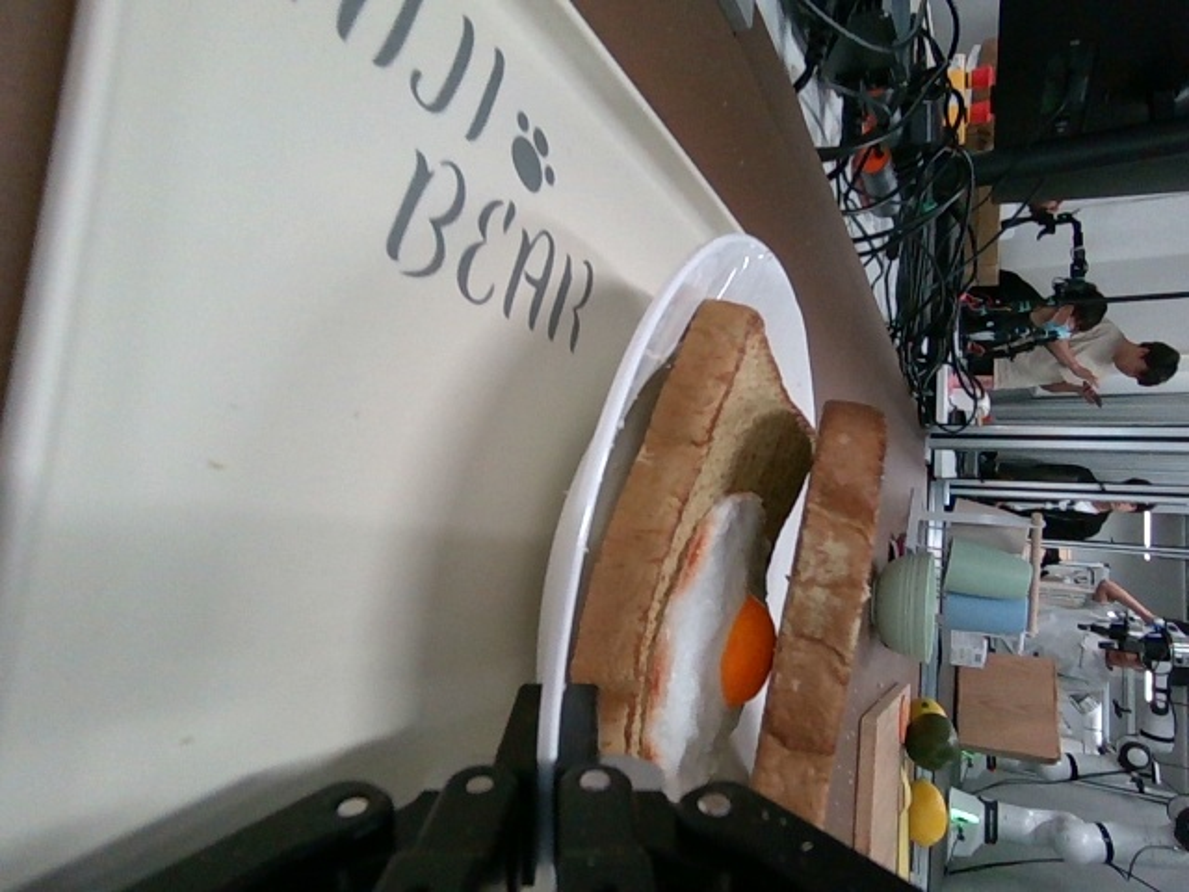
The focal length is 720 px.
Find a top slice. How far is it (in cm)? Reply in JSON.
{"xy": [831, 577], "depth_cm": 17.5}
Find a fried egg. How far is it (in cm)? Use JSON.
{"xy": [745, 651], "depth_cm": 19.3}
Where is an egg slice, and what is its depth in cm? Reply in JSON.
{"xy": [701, 629], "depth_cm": 18.5}
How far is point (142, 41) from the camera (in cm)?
10.3
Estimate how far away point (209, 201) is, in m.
0.11
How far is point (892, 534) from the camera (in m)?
0.91
